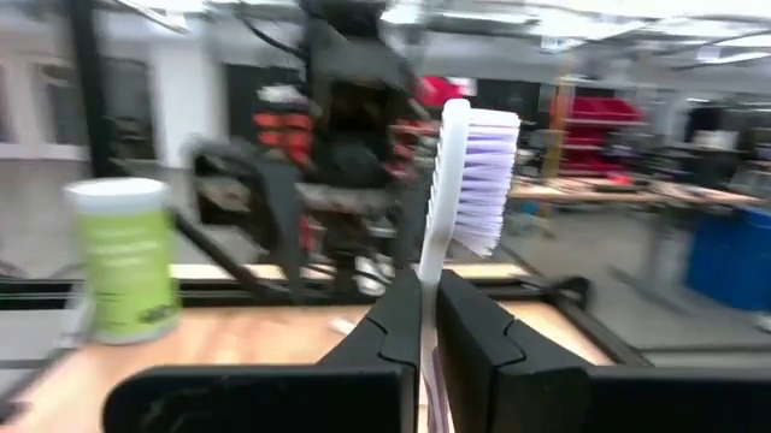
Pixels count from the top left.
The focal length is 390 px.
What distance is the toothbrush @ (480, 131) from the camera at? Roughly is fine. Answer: 9 cm.
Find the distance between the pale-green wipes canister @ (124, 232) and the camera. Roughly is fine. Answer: 48 cm.
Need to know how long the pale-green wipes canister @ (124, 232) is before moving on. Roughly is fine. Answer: 22 cm.
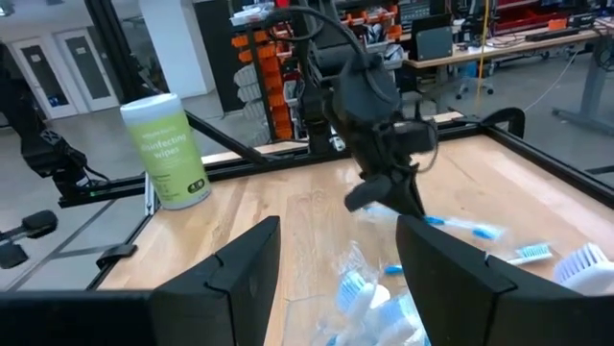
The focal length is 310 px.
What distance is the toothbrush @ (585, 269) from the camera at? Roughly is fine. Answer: 13 cm.
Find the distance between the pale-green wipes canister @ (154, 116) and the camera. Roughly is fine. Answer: 54 cm.
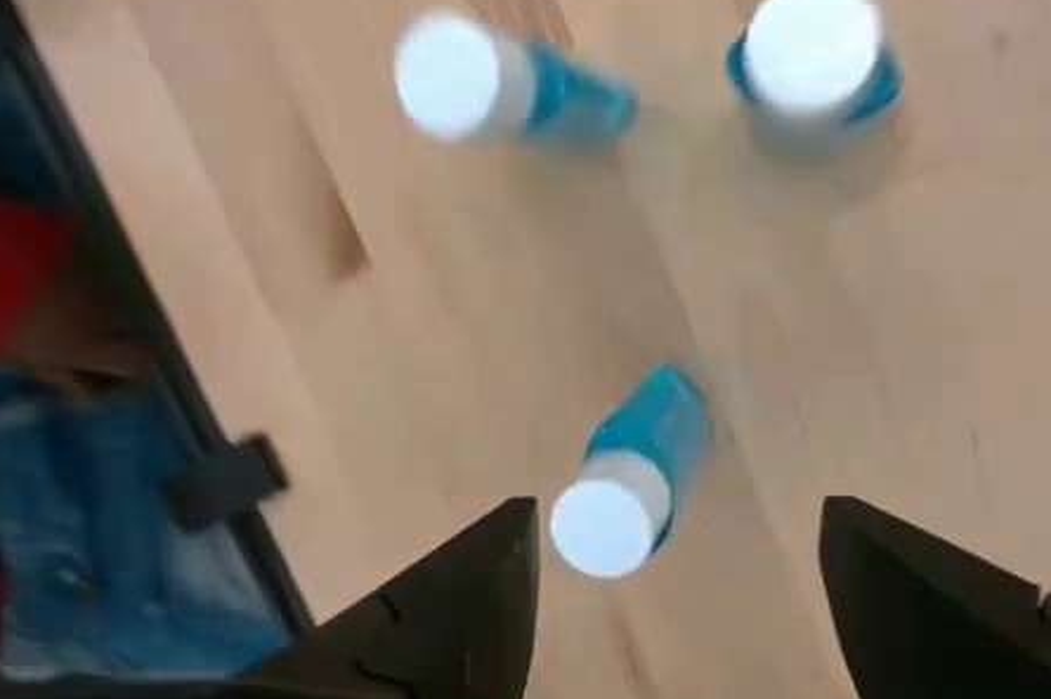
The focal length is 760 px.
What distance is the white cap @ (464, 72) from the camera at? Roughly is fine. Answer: 14 cm.
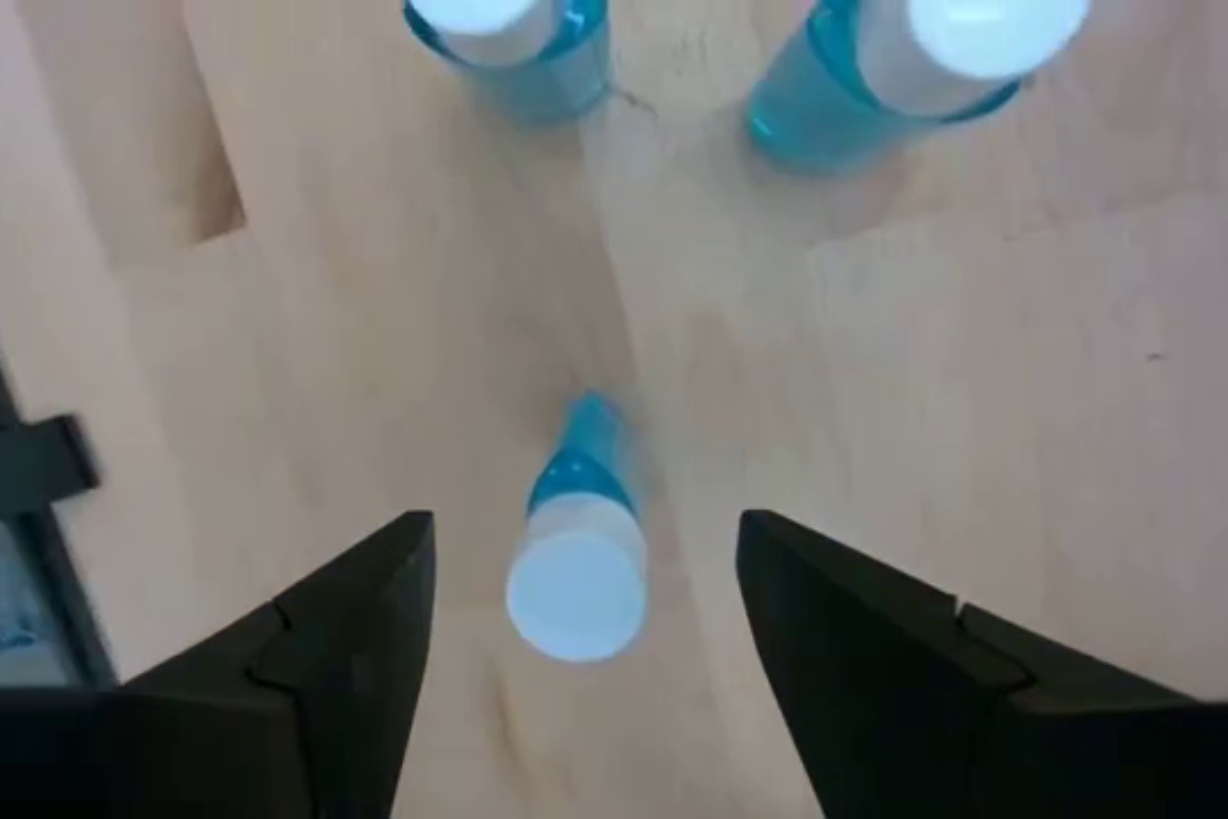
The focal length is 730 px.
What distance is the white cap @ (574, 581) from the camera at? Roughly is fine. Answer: 10 cm.
